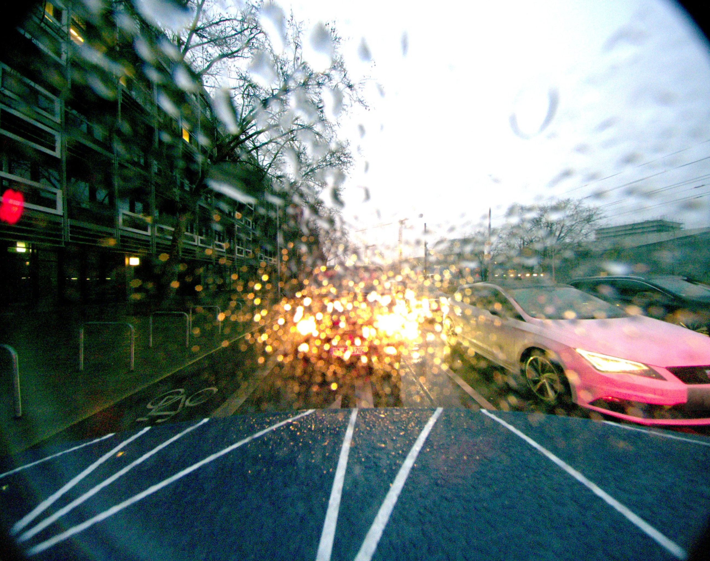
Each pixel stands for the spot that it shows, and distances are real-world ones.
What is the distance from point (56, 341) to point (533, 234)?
70347 mm

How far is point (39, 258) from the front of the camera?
533 inches

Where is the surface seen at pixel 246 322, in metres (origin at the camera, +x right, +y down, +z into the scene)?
(-4.57, 1.64, 10.34)

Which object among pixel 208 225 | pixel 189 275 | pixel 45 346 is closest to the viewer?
pixel 45 346

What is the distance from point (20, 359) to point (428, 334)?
10779 millimetres

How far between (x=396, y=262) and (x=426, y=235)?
16707 mm

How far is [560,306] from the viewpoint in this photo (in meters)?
4.47

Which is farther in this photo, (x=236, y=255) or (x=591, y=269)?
(x=591, y=269)

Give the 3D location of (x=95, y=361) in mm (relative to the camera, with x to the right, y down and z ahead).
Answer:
(-5475, 1646, 5226)

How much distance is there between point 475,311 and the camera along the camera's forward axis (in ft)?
15.4

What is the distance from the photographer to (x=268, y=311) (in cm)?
1439

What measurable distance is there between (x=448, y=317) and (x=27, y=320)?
1574 cm

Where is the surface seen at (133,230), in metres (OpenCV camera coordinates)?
(-14.27, -3.40, 15.98)

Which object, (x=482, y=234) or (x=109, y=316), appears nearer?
(x=109, y=316)

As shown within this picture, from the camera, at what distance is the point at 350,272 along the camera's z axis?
541 centimetres

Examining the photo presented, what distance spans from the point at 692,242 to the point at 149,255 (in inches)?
2233

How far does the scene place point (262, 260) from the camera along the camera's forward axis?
37.4m

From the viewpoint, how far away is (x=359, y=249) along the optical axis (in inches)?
2504

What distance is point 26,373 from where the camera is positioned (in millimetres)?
4625

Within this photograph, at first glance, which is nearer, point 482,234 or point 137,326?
point 137,326

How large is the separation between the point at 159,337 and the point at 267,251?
37862 millimetres

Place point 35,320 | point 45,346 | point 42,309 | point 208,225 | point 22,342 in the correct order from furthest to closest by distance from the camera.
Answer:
point 208,225, point 42,309, point 35,320, point 22,342, point 45,346

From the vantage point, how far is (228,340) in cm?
729
